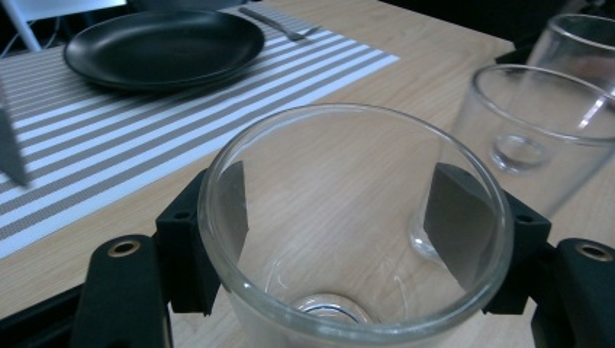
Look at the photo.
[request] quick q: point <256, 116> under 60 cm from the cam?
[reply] yes
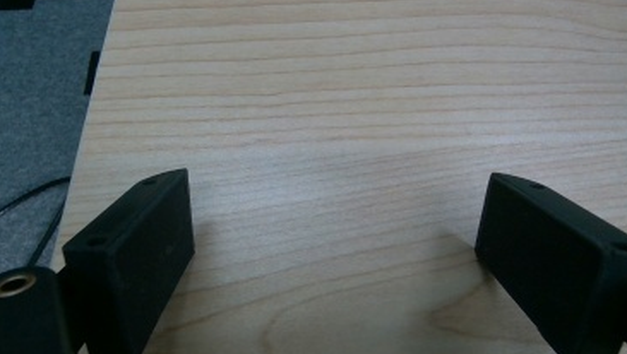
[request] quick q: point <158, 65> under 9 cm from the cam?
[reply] no
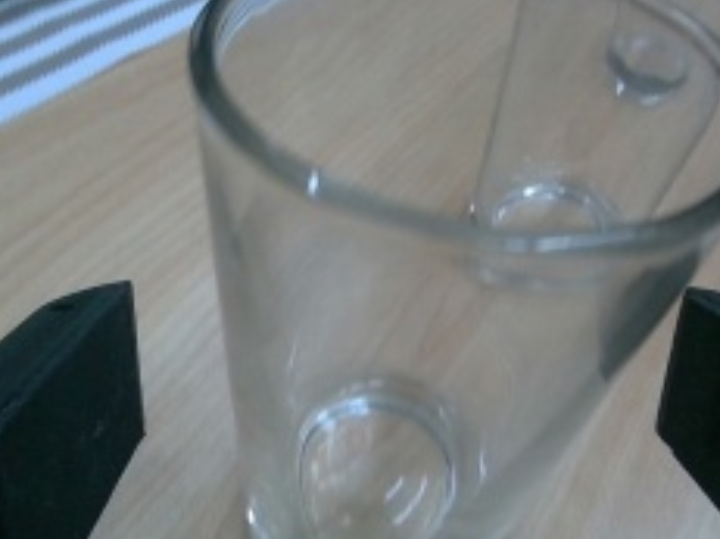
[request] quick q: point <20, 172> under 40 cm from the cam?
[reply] yes
